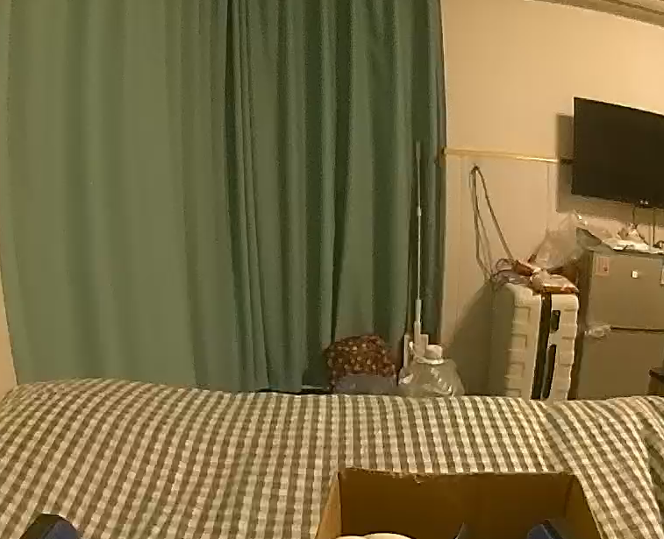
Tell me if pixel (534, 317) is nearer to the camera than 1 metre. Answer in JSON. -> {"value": false}
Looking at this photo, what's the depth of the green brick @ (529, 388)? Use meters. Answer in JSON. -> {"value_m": null}
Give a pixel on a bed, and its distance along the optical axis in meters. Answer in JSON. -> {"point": [165, 469], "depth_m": 0.60}
